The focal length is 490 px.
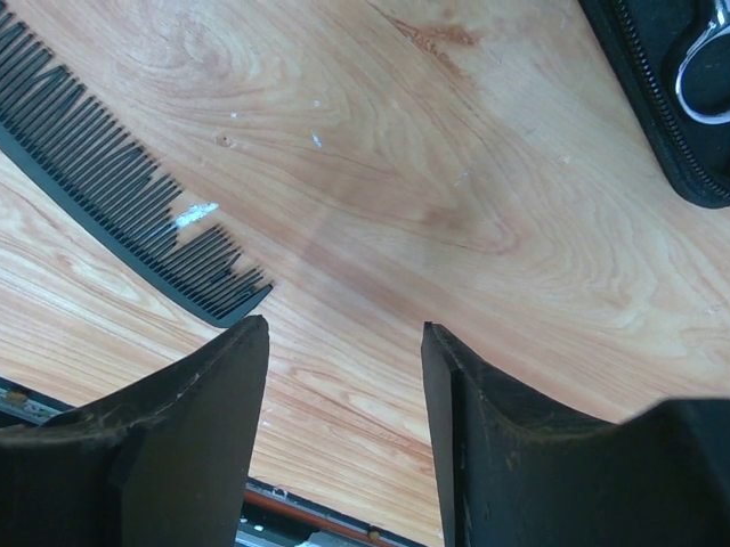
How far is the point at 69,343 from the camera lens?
19.1 centimetres

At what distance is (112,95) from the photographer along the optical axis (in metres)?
0.139

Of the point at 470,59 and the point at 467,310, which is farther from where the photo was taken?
the point at 467,310

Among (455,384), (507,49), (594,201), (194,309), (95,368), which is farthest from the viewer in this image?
(95,368)

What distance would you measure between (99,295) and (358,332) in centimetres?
9.6

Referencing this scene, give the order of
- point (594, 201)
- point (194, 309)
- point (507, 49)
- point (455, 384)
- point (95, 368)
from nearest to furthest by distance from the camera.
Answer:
point (455, 384), point (507, 49), point (594, 201), point (194, 309), point (95, 368)

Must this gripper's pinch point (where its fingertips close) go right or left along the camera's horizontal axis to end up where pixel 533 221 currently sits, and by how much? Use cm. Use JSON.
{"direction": "right", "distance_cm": 6.1}

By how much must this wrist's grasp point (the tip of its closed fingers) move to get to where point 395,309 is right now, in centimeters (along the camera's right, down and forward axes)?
(1.8, -0.4, 3.0)

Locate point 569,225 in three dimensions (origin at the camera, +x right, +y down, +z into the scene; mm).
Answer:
(67, -16, 159)

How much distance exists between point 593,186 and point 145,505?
0.144m

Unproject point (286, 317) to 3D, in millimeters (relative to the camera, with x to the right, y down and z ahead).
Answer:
(-29, 16, 182)

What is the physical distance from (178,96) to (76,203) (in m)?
0.052

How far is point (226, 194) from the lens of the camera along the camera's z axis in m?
0.155

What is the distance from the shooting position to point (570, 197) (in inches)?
6.05

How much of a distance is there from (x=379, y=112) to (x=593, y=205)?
74mm

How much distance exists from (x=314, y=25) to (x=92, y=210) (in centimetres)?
9.3

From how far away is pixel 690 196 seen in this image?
0.471 feet

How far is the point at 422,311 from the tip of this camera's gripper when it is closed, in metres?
0.041

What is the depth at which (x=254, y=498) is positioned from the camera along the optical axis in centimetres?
25.8

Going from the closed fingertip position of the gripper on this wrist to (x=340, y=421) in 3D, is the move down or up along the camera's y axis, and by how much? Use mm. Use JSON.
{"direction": "down", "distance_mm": 47}

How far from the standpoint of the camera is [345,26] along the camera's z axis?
128 millimetres

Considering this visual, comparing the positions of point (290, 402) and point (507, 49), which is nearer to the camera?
point (507, 49)

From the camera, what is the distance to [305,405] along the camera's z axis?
0.208 m

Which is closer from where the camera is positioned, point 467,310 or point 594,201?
point 594,201

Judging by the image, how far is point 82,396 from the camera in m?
0.208

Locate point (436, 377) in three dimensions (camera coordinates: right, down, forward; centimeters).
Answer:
(1.6, 2.4, 11.3)

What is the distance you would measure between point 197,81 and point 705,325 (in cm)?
19.3
